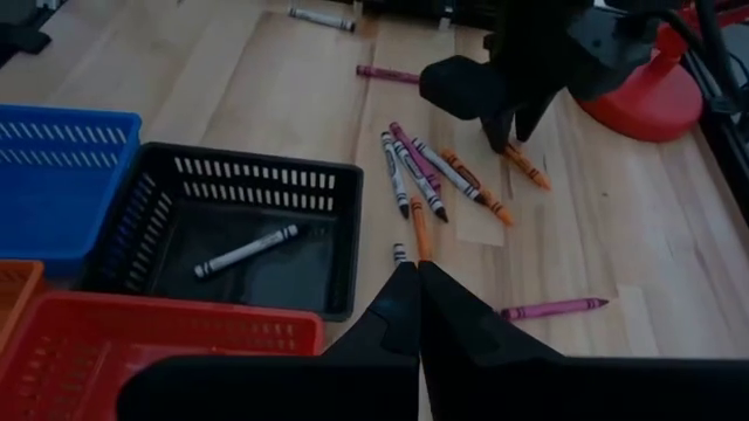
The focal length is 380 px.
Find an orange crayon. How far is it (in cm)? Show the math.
Pixel: (513, 153)
Opposite edges: (506, 148), (550, 186)
Size in the image = √((550 - 506)² + (186 - 148)²) = 58 px
Real size ≈ 5.5 cm
Distance from the camera = focal length × real size / size in the image = 380 × 5.5 / 58 = 36.0 cm
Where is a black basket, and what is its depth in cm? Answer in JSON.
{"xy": [204, 199], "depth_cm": 29.7}
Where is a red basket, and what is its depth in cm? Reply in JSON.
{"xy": [89, 337], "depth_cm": 22.6}
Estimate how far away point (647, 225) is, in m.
0.353
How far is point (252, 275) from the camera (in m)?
0.275
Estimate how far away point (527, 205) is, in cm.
34.6
